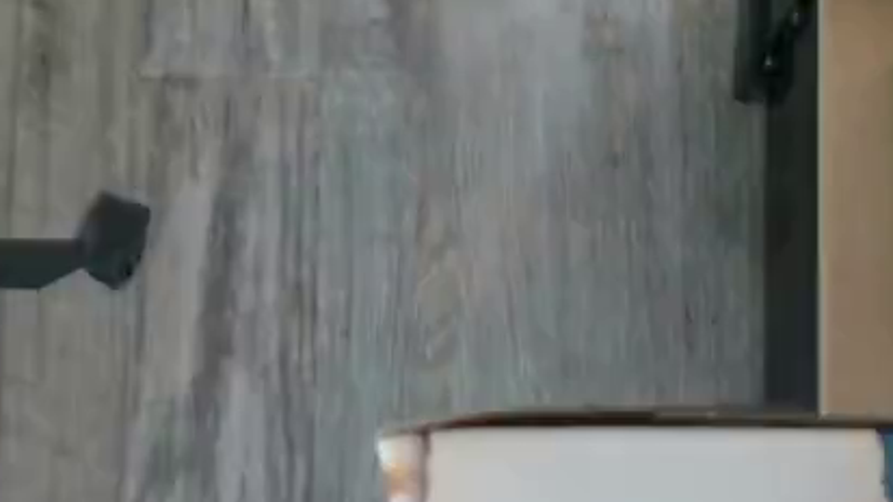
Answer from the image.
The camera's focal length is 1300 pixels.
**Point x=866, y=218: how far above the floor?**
Measured up from the floor, point x=866, y=218 is at 79 millimeters.

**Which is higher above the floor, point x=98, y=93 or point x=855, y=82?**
Of point x=98, y=93 and point x=855, y=82, point x=855, y=82 is higher.

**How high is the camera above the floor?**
The camera is 466 millimeters above the floor.

